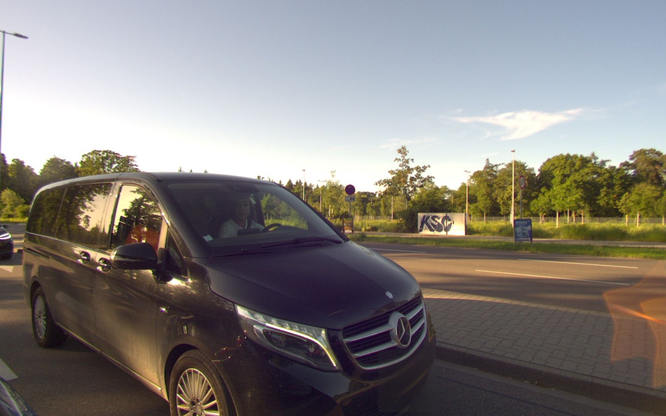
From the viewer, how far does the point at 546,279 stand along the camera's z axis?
8210 mm

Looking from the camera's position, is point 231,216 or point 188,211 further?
point 188,211

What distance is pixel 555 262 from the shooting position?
447 inches

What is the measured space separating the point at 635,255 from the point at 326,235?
46.4ft

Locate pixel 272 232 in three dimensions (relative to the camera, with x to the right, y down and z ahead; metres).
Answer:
(-0.58, 0.22, 3.65)

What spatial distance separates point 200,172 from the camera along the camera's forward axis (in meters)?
3.87

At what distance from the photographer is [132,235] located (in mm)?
3400

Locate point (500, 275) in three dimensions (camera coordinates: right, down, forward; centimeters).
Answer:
(371, 147, 875)

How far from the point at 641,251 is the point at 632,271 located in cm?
583

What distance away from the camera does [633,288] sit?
7354 mm

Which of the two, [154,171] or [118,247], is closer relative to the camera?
[118,247]

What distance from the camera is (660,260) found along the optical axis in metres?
12.8

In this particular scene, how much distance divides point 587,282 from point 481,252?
291 inches

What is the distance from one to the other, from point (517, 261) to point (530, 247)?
491 cm

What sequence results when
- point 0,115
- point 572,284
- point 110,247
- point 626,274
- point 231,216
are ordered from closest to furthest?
point 110,247
point 231,216
point 572,284
point 626,274
point 0,115

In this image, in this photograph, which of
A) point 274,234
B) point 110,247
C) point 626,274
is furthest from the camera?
point 626,274

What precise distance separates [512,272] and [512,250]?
7090mm

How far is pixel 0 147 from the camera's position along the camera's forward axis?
866 inches

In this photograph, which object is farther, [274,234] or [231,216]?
[231,216]

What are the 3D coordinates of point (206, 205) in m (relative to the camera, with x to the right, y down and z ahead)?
(-1.37, -0.03, 4.06)

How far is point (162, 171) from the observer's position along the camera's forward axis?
3646 mm

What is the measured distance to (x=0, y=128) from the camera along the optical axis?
22006 mm

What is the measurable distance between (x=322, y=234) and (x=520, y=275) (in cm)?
687
